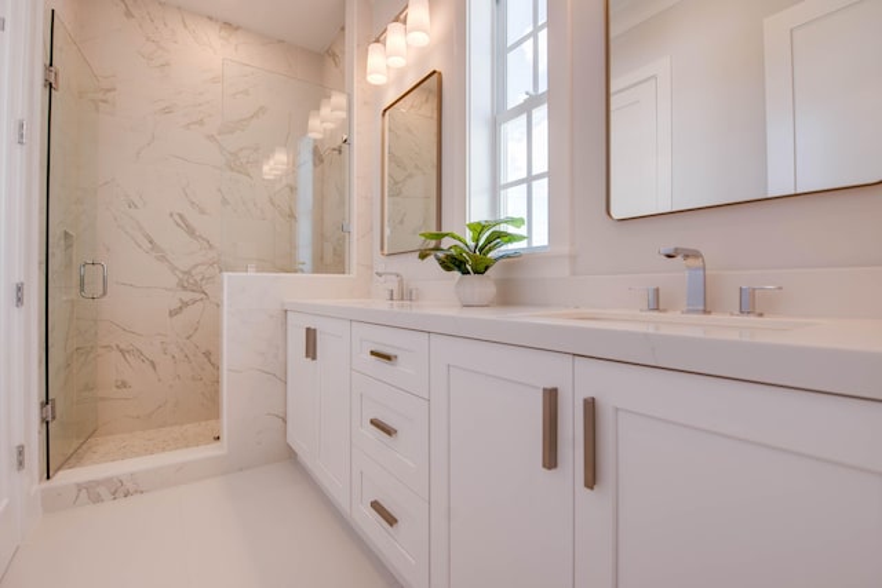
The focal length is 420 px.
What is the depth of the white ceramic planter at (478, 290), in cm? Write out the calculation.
Edge pixels: (454, 290), (496, 291)
Physical size ~ 14.6 cm
Size in pixels = sqrt((496 - 454)**2 + (291 - 290)**2) = 42 px
Distance = focal length * physical size / size in pixels = 420 * 14.6 / 42 = 146.0 cm
